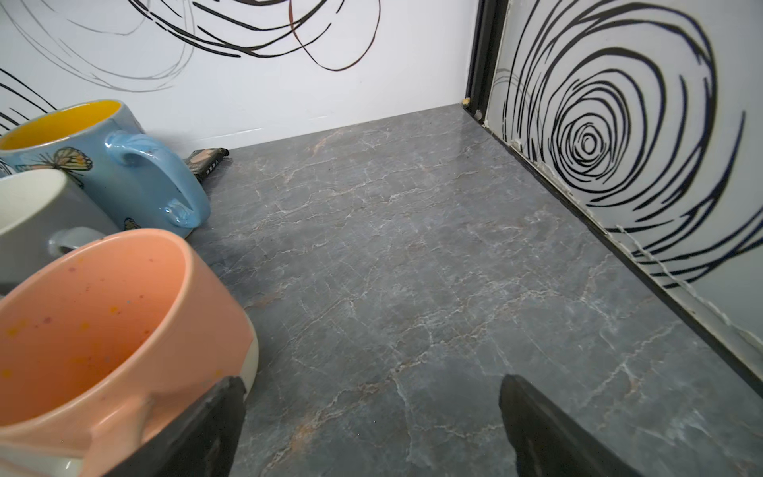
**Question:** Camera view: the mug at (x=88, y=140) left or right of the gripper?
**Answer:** Left!

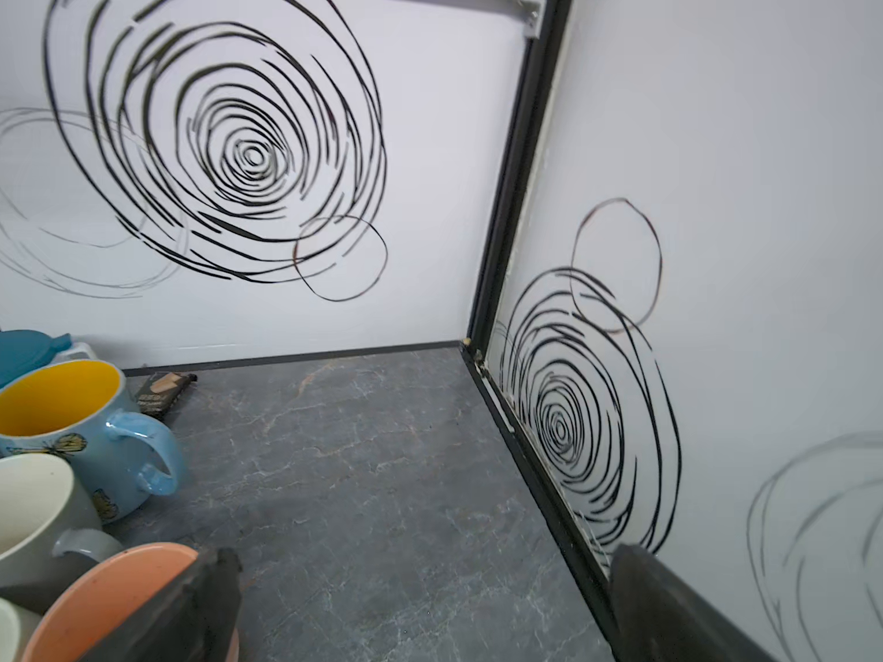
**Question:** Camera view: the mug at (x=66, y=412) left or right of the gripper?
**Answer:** Left!

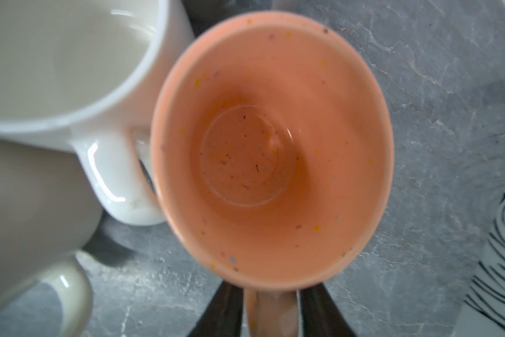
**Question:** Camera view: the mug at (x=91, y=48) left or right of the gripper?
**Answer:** Left!

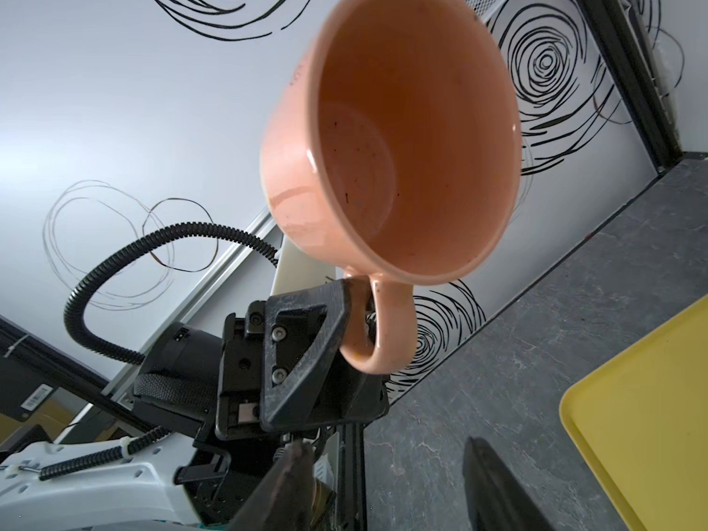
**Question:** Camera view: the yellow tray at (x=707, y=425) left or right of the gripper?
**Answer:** Right!

